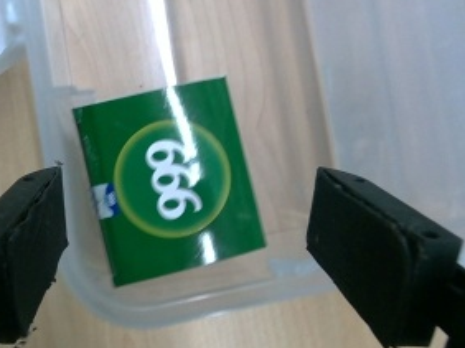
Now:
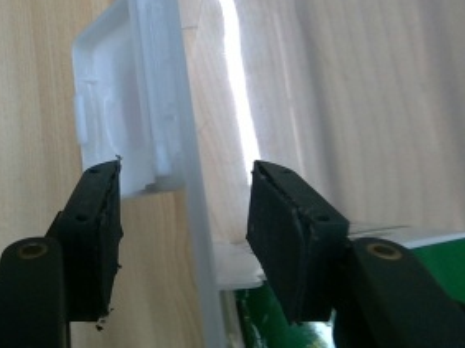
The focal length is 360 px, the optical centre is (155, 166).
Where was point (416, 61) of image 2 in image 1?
out of view
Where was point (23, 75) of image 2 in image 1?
out of view
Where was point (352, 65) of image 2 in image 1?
out of view
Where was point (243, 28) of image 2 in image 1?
out of view
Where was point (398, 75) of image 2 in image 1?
out of view
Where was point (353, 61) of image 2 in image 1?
out of view
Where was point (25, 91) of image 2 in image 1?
out of view
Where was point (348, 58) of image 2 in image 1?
out of view
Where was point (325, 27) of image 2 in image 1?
out of view
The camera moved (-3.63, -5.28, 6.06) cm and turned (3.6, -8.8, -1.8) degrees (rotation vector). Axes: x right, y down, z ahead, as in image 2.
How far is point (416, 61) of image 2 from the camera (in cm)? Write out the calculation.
Same point in image 1: out of view, so can't triangulate
Estimated depth ≈ 19.4 cm
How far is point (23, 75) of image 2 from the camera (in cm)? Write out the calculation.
Same point in image 1: out of view, so can't triangulate
Estimated depth ≈ 20.1 cm
